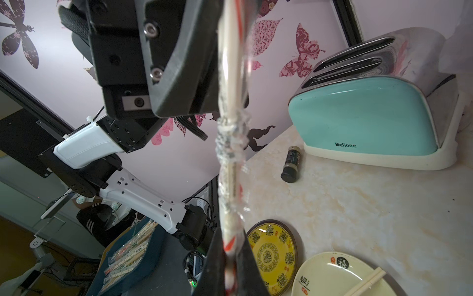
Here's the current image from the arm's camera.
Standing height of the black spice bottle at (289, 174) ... 1.5 inches
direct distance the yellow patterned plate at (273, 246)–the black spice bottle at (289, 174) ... 6.9 inches
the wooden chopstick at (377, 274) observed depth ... 9.6 inches
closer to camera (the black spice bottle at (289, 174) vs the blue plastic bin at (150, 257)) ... The black spice bottle
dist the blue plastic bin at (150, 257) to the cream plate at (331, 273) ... 23.0 inches
